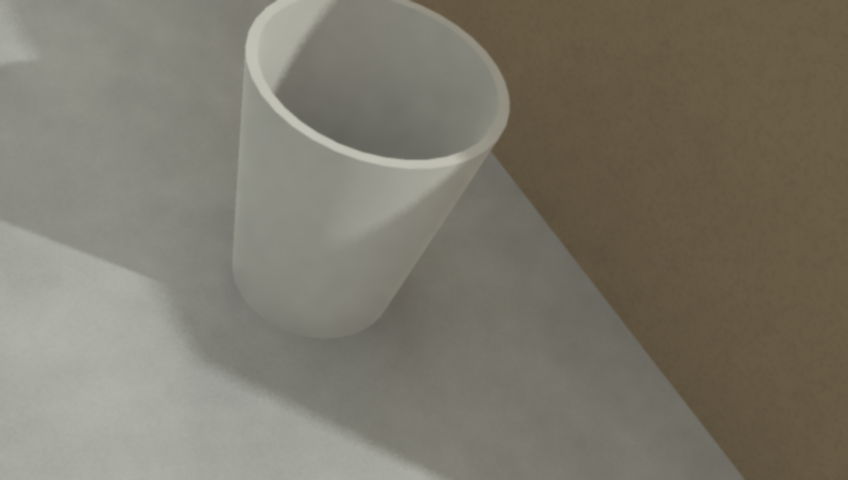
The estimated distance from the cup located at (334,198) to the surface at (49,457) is 3.9 inches.
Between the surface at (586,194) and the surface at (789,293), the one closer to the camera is the surface at (789,293).
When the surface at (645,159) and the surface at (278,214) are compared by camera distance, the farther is the surface at (645,159).
